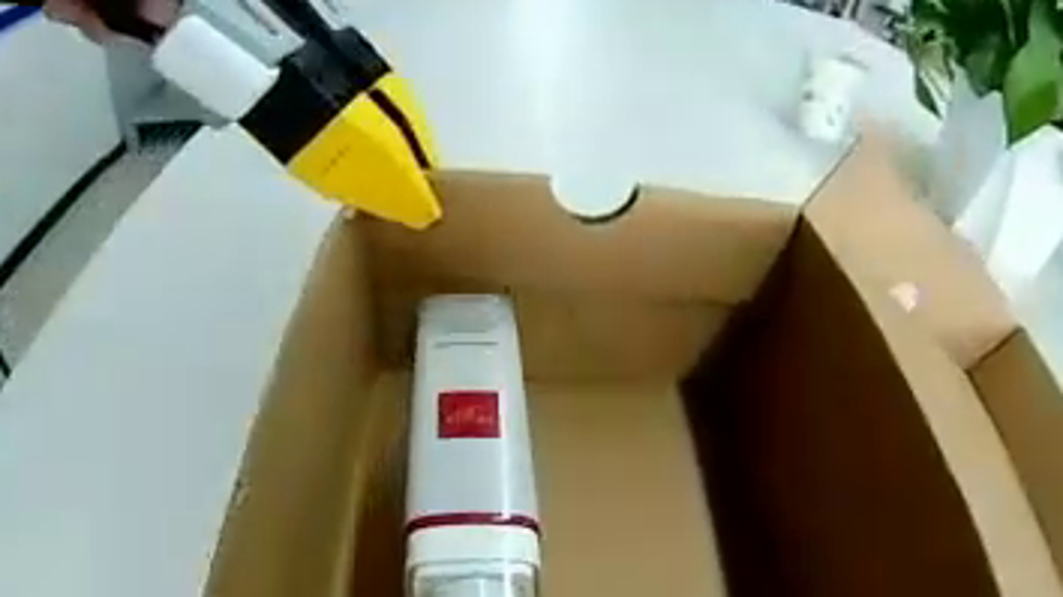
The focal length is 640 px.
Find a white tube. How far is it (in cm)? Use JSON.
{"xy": [472, 544], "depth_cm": 11.8}
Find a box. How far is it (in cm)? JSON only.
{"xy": [833, 520], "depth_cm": 16.0}
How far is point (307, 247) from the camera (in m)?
0.319
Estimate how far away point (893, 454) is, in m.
0.139
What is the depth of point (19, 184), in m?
1.470
